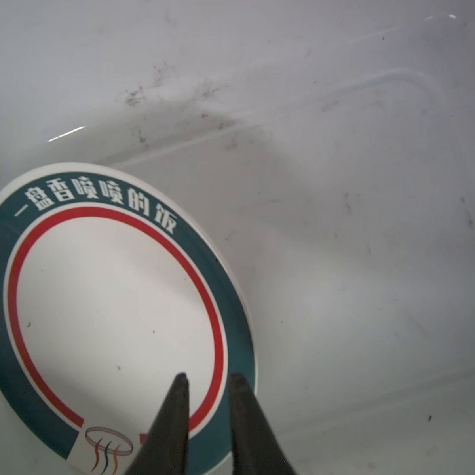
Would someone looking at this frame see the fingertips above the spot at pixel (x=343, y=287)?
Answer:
No.
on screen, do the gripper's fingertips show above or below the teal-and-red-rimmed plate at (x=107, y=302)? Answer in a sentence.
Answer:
The gripper's fingertips appear below the teal-and-red-rimmed plate at (x=107, y=302) in the picture.
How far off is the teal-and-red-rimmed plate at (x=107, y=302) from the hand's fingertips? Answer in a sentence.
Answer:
The teal-and-red-rimmed plate lies roughly 3.5 inches from the fingertips.
